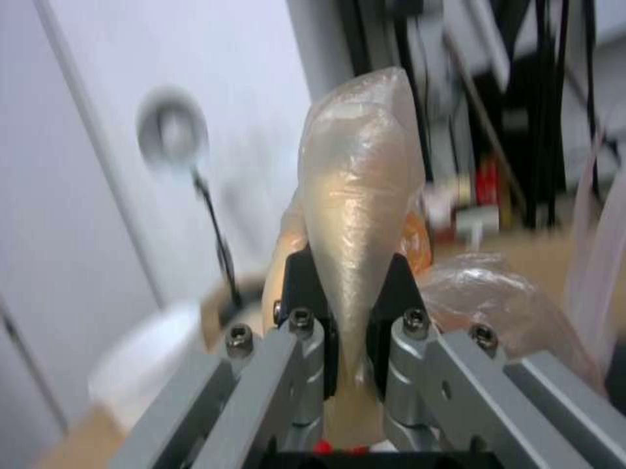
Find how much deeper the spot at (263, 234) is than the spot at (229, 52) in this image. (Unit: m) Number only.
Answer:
0.149
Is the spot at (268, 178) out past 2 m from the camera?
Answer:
nope
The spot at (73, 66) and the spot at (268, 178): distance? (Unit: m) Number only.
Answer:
0.775
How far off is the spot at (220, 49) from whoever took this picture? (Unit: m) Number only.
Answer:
0.799
